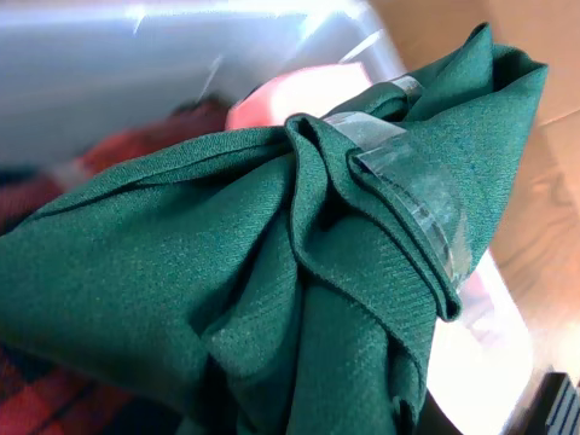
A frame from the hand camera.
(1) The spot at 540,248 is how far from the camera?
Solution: Measured from the camera, the spot at 540,248 is 613 millimetres away.
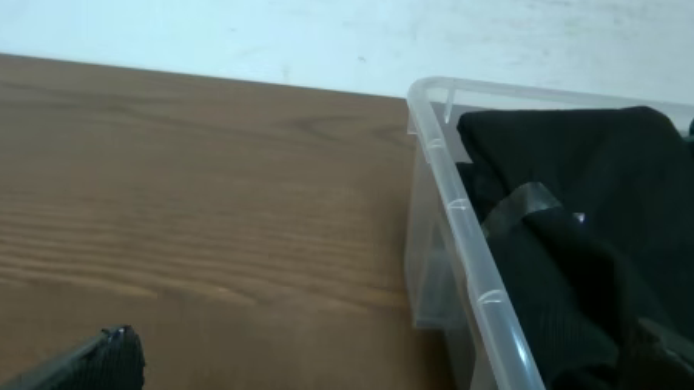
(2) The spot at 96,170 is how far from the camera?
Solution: Measured from the camera, the spot at 96,170 is 422 millimetres away.
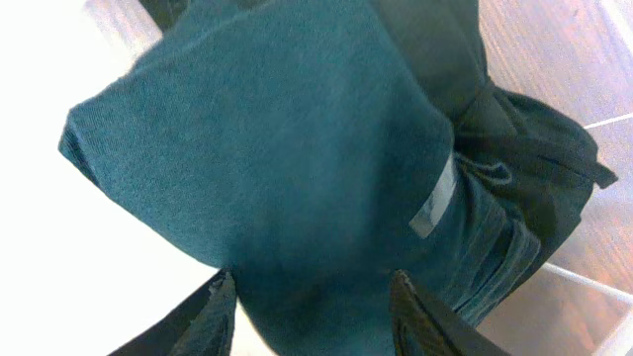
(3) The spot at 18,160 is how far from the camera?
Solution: Measured from the camera, the spot at 18,160 is 203 millimetres away.
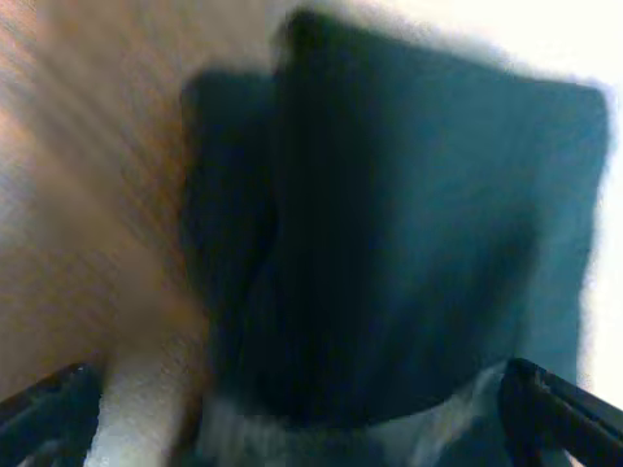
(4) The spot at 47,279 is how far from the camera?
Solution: Measured from the camera, the spot at 47,279 is 93 millimetres away.
